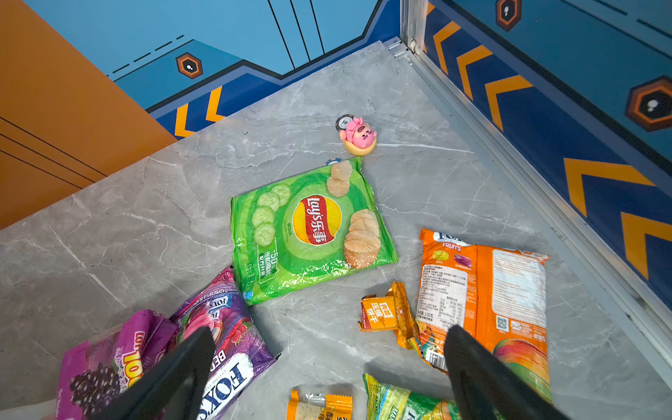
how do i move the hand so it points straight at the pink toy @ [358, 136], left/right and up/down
53 millimetres right, then 7 millimetres up.

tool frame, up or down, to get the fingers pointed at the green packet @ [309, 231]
Down.

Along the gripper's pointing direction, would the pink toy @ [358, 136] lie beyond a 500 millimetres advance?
No.

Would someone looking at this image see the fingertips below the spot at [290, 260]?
Yes.

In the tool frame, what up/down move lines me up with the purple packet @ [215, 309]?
175 millimetres down.

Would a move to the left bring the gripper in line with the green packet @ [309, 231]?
Yes.

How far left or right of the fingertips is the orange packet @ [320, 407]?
6 millimetres left.

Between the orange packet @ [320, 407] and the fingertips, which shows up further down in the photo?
The orange packet @ [320, 407].

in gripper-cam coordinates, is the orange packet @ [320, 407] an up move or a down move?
Down.

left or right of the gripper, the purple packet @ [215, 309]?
Left.

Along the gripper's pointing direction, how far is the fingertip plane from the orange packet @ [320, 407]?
76 millimetres.

